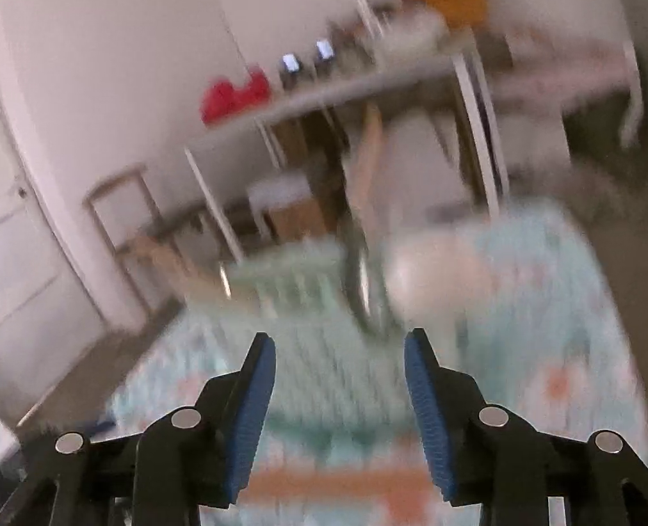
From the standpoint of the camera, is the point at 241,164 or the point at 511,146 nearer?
the point at 511,146

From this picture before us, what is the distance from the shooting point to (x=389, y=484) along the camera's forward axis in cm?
24.3

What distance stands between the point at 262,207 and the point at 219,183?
79.7cm

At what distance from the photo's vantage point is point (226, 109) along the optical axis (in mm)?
1420

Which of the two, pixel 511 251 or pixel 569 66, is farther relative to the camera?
pixel 569 66

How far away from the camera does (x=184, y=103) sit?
211.5 centimetres

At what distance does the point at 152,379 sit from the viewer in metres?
0.47

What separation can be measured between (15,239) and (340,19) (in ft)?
6.99

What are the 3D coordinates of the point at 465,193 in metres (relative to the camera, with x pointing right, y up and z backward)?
(0.615, 0.300, -1.613)

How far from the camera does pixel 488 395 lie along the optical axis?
0.907ft

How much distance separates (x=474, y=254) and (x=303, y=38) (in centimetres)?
224.7

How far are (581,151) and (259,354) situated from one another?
202.8 centimetres

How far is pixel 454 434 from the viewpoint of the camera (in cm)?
7.5

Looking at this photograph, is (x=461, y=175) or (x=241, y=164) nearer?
(x=461, y=175)

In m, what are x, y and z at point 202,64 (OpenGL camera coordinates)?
(-0.798, 1.269, -2.222)

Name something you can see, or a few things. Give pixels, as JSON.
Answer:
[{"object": "holder", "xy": [306, 288]}]

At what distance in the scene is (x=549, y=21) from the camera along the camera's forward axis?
1541 mm

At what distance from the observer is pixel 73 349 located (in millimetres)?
1686
